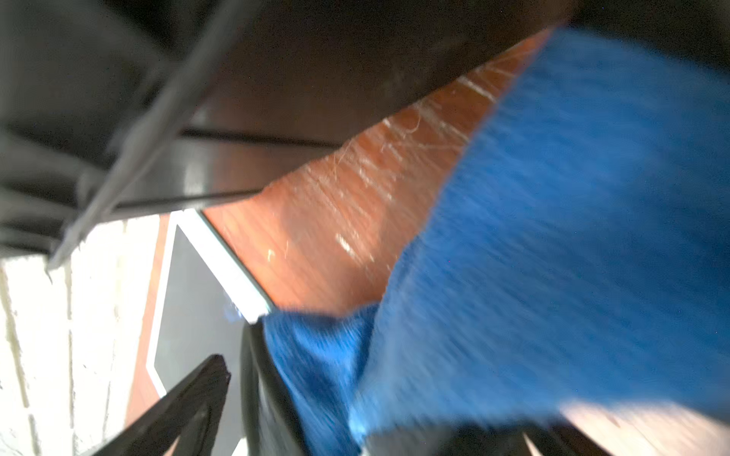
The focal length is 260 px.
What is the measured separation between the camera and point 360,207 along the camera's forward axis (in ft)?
0.442

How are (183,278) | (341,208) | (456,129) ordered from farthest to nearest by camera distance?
(183,278)
(341,208)
(456,129)

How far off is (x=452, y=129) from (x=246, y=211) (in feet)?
0.490

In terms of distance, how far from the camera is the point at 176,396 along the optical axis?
7.3cm

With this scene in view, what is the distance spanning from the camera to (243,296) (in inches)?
7.97

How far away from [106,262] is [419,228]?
1.129 feet

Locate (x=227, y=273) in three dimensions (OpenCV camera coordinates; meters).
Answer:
(-0.107, 0.036, 0.210)

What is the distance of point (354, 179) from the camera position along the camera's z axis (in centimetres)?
13.4

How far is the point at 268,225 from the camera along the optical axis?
177 mm

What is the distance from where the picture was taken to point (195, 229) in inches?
9.03

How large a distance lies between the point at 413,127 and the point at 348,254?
0.229 ft

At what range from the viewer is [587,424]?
95mm

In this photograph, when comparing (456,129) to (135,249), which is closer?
(456,129)

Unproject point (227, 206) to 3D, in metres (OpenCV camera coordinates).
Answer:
(-0.102, -0.015, 0.200)

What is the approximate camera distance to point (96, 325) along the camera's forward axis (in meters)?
0.318

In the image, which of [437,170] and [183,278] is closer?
[437,170]

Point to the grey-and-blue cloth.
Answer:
(553,237)

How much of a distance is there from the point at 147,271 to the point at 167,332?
0.242 ft
